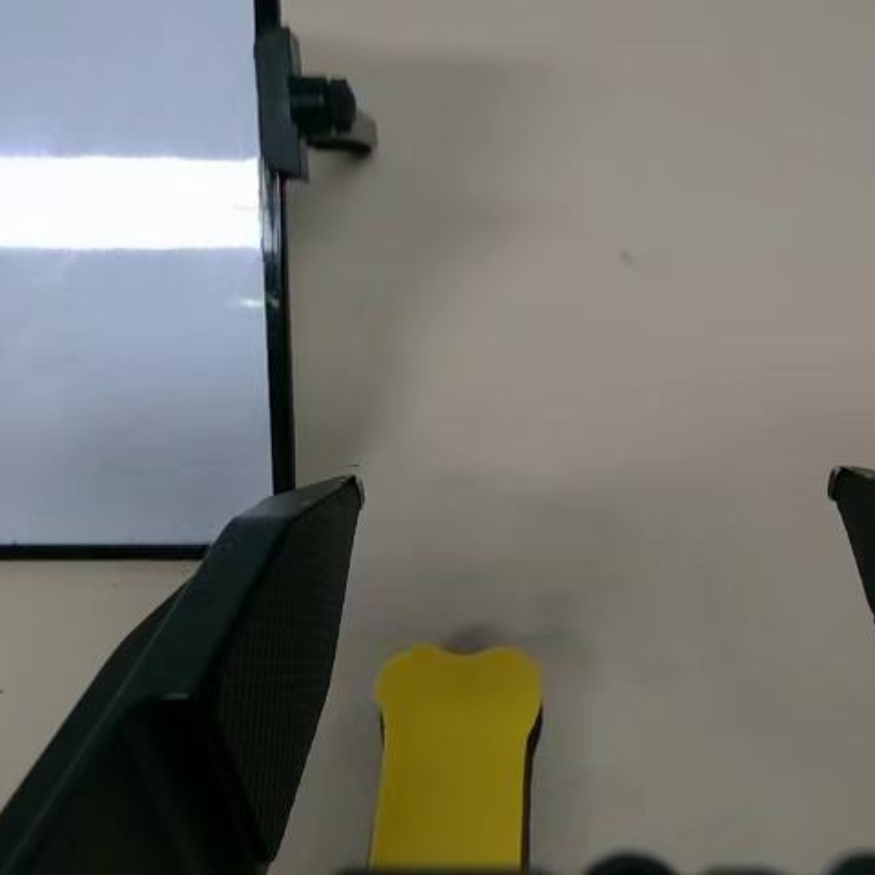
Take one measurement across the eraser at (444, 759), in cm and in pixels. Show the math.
Physical span ≈ 3.1 cm
Edge pixels: (382, 757), (533, 764)
Span in pixels = √((533 - 382)² + (764 - 757)²) = 151 px
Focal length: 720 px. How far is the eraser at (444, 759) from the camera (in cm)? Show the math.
Depth = focal length · physical span / span in pixels = 720 · 3.1 / 151 = 14.8 cm
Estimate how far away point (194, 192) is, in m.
0.159
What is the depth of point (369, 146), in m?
0.185
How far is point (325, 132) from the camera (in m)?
0.156
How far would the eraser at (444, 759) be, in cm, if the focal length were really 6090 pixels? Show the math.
Depth = focal length · physical span / span in pixels = 6090 · 3.1 / 151 = 125.0 cm
